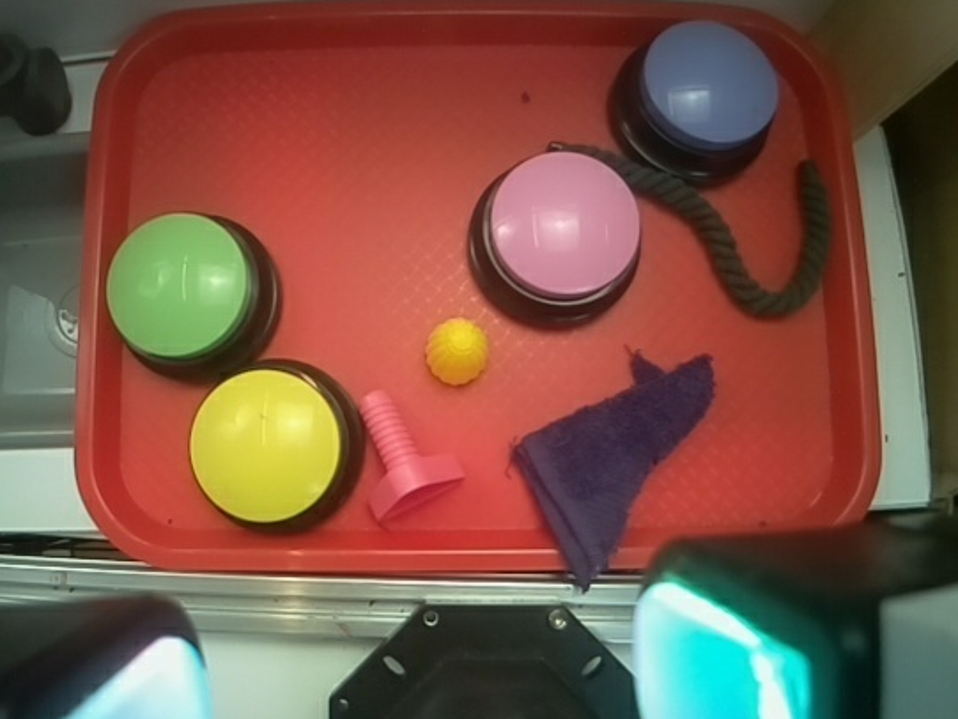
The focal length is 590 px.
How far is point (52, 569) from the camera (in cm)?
29.3
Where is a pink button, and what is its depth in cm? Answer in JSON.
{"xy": [563, 211], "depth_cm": 27.5}
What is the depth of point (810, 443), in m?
0.304
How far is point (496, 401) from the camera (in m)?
0.301
